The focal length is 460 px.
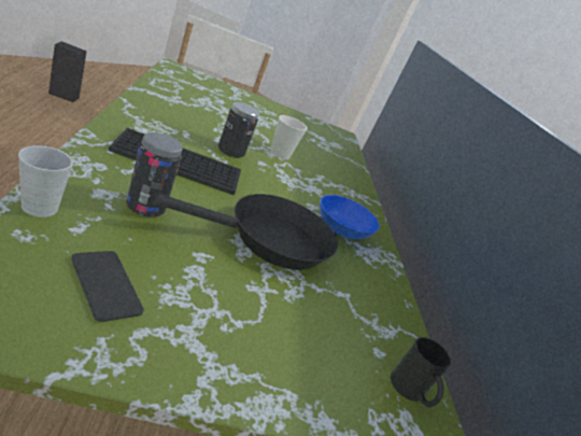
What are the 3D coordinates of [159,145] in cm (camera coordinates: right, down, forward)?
(-23.5, -13.0, 82.9)

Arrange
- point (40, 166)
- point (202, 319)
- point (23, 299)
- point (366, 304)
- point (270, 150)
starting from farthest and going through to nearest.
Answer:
point (270, 150), point (366, 304), point (40, 166), point (202, 319), point (23, 299)

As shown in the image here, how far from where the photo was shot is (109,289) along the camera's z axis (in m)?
0.69

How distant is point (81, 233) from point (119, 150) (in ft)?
1.04

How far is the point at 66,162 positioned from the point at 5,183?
4.797 feet

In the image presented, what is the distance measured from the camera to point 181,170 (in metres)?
1.07

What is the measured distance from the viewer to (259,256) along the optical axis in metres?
0.93

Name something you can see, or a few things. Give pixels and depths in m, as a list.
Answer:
- cup [286, 137]: 1.363 m
- pan [271, 228]: 1.031 m
- jar [153, 173]: 0.840 m

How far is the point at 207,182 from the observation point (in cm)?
108.2

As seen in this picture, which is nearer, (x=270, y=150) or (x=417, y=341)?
(x=417, y=341)

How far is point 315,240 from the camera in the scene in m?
1.06

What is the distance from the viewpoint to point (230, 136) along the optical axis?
1.24 m

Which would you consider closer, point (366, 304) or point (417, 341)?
point (417, 341)

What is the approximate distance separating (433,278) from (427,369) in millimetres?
418

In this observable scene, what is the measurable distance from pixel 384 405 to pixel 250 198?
0.53 metres

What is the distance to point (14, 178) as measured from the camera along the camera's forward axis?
203.5cm

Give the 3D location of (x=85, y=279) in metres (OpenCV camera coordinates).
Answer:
(-0.309, 0.093, 0.691)

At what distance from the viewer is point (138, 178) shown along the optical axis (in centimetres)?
85.2
